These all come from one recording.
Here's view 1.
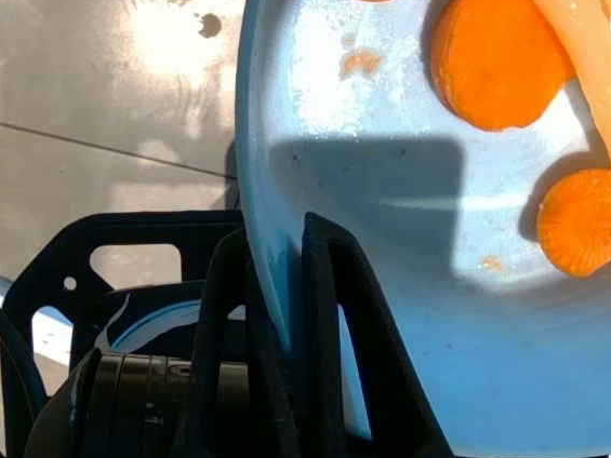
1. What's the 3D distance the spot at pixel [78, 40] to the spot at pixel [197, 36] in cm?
approx. 10.9 cm
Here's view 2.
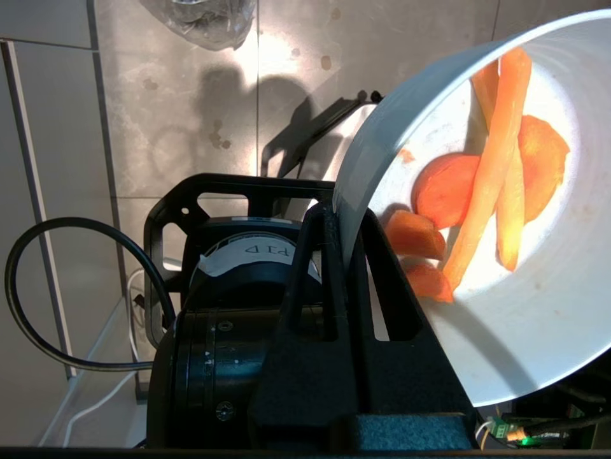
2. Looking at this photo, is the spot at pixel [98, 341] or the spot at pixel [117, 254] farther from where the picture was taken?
the spot at pixel [117, 254]
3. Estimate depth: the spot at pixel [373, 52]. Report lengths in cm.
approx. 103.2 cm
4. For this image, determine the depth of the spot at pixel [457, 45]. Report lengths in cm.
approx. 105.1 cm
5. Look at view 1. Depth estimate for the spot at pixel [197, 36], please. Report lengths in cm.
approx. 65.6 cm
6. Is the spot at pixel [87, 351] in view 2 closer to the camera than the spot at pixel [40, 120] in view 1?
no
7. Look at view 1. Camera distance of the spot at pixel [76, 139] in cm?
approx. 68.2 cm
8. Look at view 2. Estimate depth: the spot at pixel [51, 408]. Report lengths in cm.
approx. 67.9 cm
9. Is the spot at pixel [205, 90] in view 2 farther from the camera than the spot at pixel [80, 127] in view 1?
yes
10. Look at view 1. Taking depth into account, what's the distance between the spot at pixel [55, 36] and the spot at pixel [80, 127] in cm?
approx. 8.9 cm
